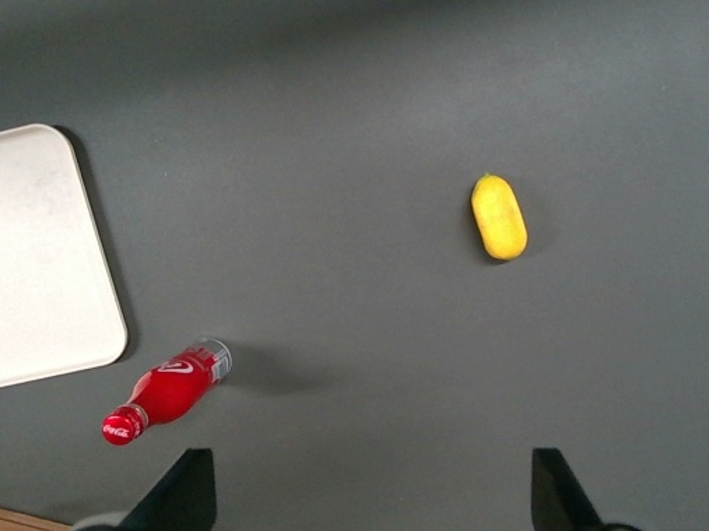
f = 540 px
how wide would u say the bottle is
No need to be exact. Best guess: 0.05 m.
